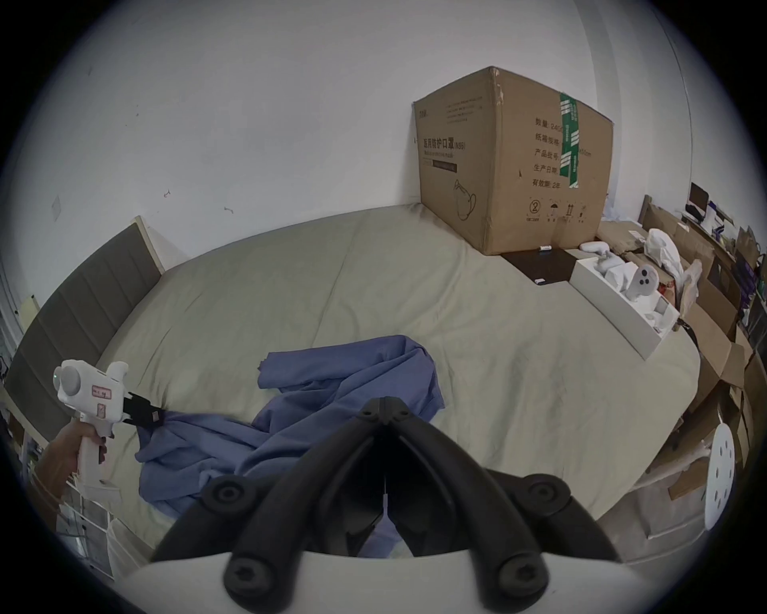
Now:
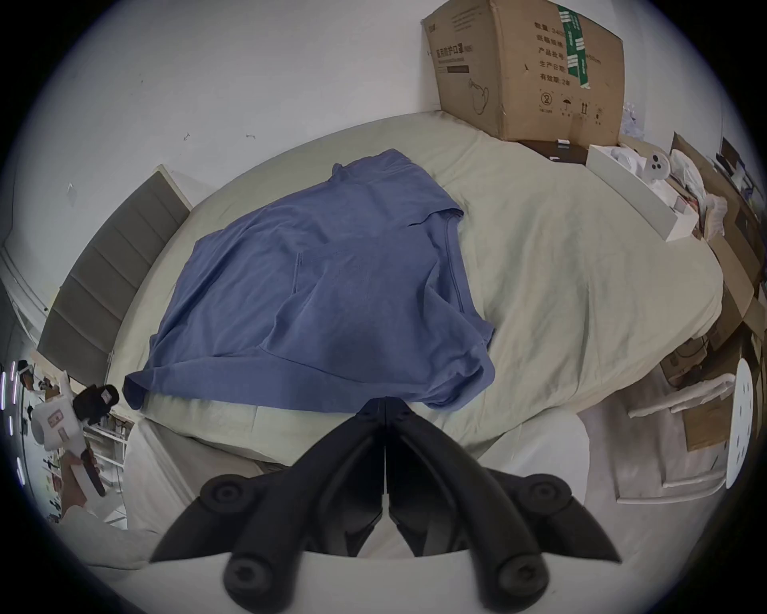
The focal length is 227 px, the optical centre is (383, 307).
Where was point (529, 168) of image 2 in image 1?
[515, 302]
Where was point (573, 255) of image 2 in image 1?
[553, 430]
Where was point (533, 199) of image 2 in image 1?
[519, 356]
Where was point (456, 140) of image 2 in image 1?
[439, 257]
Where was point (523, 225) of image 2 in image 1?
[508, 400]
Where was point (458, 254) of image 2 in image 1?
hidden
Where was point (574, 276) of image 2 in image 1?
[551, 455]
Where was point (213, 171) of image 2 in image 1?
[189, 238]
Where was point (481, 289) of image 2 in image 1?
hidden
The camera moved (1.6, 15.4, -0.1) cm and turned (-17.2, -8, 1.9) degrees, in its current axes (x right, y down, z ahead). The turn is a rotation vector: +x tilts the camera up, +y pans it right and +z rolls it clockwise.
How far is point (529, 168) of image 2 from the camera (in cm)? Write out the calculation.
In image 1: (515, 302)
Lens distortion: too large to triangulate
Depth by eye ~ 34.8 cm
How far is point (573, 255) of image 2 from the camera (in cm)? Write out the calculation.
In image 1: (553, 430)
Lens distortion: too large to triangulate
Depth by eye ~ 21.9 cm
